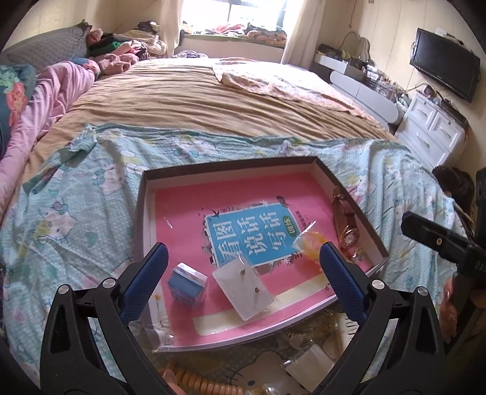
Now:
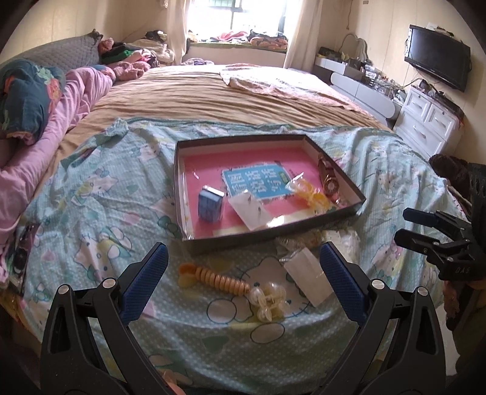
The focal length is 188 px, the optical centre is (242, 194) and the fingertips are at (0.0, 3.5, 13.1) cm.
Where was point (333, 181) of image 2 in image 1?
[353, 233]
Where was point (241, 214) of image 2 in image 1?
[230, 296]
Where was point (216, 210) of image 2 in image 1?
[196, 297]
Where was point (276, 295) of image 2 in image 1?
out of view
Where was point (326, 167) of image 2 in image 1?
[345, 212]
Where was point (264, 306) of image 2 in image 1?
out of view
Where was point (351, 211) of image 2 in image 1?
[371, 273]
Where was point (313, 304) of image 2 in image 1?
out of view
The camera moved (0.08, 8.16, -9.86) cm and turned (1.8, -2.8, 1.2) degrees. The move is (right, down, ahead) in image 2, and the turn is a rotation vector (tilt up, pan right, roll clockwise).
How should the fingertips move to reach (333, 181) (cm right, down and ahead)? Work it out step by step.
In image 1: (353, 233)
Lens distortion: too large to triangulate
Depth ≈ 31.5 cm
Right of the camera ≈ 16.6 cm
Down from the camera ≈ -2.4 cm
From the fingertips = (right, down, depth) - fingertips = (16.6, -2.4, 31.5) - (0.0, 3.5, 13.1) = (16.6, -5.9, 18.4) cm
Between the fingers? no
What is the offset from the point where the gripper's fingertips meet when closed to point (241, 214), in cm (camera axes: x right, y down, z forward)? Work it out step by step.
In image 1: (230, 296)
Lens distortion: too large to triangulate
Depth ≈ 26.5 cm
Right of the camera = (x - centre x) × depth / focal length = (241 - 242) × 26.5 / 188 = -0.1 cm
Down from the camera = (y - centre y) × depth / focal length = (214 - 194) × 26.5 / 188 = 2.8 cm
From the fingertips = (right, down, depth) - fingertips = (-0.1, 2.8, 26.5) - (0.0, 3.5, 13.1) = (-0.1, -0.7, 13.4) cm
Between the fingers? no
